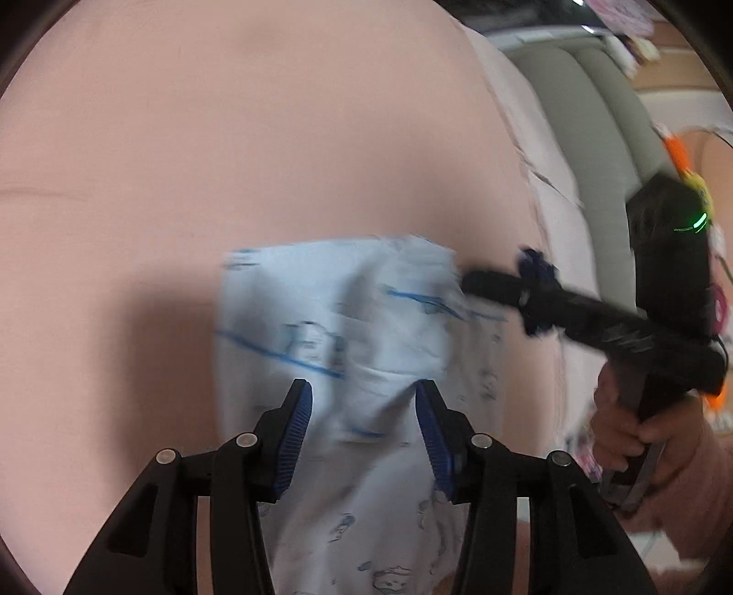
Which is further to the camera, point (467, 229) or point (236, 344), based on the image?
point (467, 229)

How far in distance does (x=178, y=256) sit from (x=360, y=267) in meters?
0.087

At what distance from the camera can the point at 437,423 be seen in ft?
0.288

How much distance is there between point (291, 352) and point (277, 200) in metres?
0.072

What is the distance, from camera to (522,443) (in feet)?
1.002

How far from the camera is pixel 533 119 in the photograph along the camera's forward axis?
52.1cm

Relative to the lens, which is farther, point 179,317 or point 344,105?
point 344,105

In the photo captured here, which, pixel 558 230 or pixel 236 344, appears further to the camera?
pixel 558 230

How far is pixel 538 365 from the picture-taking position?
0.348 m

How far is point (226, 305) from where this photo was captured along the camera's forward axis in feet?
0.353

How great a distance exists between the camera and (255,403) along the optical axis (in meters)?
0.111

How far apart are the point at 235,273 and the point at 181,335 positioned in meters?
0.035

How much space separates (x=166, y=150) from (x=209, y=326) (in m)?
0.082

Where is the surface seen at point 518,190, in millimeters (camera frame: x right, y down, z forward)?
(245, -190, 375)

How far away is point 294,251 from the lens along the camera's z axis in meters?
0.129

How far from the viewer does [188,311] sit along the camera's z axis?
9.6cm

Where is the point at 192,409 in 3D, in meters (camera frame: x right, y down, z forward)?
(-0.070, 0.041, 0.094)

